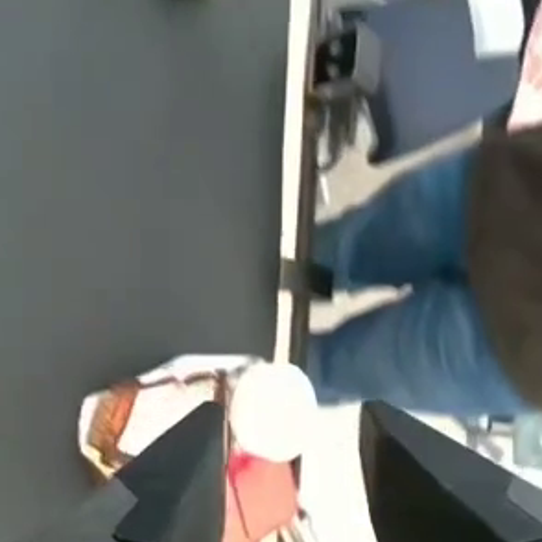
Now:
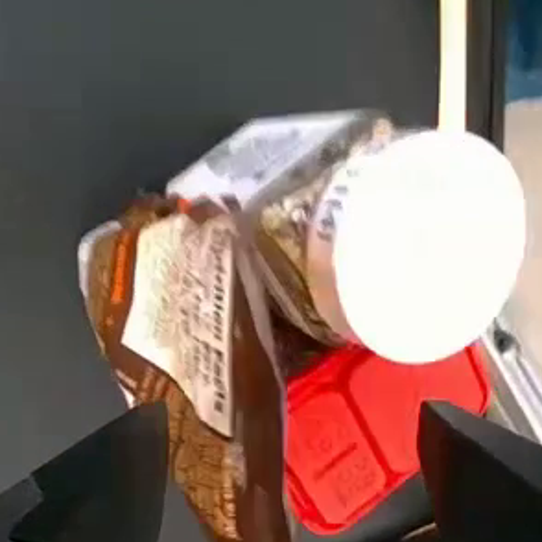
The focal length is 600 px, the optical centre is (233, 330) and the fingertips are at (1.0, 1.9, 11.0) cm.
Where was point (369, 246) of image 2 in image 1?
[256, 404]
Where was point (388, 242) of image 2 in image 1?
[263, 404]
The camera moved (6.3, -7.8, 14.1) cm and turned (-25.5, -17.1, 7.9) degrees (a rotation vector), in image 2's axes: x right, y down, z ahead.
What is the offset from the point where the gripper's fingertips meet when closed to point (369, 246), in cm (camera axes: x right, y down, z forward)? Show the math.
In image 1: (256, 404)
Lens distortion: small
Without the rotation = (256, 404) rotated by (25.5, 17.1, -7.9) degrees = (443, 106)
Shift in y = 106 - 246 = -140 px
Pixels from centre = 106 - 330 = -224 px
Depth = (focal length * move down - pixels from centre * move ahead) / shift = (600 * (-7.8) - (-224) * 14.1) / (-140) = (-4680 - (-3158.4)) / (-140) = -1521.6 / (-140) = 10.9 cm
Right of the camera = (x - centre x) * depth / focal length = (369 - 233) * 10.9 / 600 = 2.5 cm
Down from the camera = (y - centre y) * depth / focal length = (246 - 330) * 10.9 / 600 = -1.5 cm
Offset = (right, down, depth) - fingertips = (2.5, -1.5, 10.9) - (1.0, 1.9, 11.0) = (1.5, -3.4, -0.1) cm
Would the fingertips close on that exact spot? no
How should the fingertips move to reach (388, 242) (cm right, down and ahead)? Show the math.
In image 1: (263, 404)
Lens distortion: small
Without the rotation = (263, 404) rotated by (25.5, 17.1, -7.9) degrees = (451, 105)
Shift in y = 105 - 242 = -137 px
Pixels from centre = 105 - 330 = -225 px
Depth = (focal length * move down - pixels from centre * move ahead) / shift = (600 * (-7.8) - (-225) * 14.1) / (-137) = (-4680 - (-3172.5)) / (-137) = -1507.5 / (-137) = 11.0 cm
Right of the camera = (x - centre x) * depth / focal length = (388 - 233) * 11.0 / 600 = 2.8 cm
Down from the camera = (y - centre y) * depth / focal length = (242 - 330) * 11.0 / 600 = -1.6 cm
Offset = (right, down, depth) - fingertips = (2.8, -1.6, 11.0) - (1.0, 1.9, 11.0) = (1.8, -3.5, 0.0) cm
Would the fingertips close on that exact spot? no
